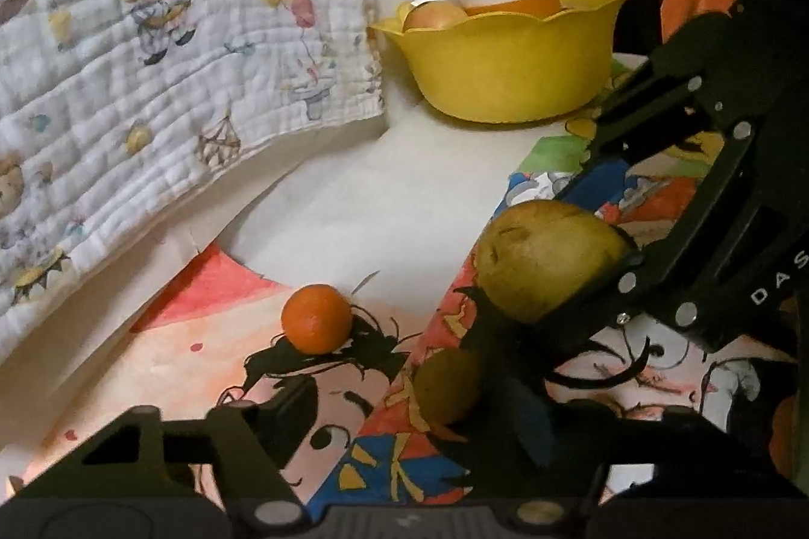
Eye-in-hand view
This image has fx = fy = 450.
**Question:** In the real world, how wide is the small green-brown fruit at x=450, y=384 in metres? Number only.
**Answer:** 0.026

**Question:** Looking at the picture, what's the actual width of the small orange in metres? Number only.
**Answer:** 0.034

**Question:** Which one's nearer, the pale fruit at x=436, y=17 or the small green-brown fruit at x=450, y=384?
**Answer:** small green-brown fruit

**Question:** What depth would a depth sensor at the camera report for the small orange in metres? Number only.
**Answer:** 0.199

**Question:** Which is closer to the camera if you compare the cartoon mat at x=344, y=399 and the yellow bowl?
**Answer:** cartoon mat

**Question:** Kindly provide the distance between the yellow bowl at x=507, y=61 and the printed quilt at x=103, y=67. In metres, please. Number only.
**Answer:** 0.250

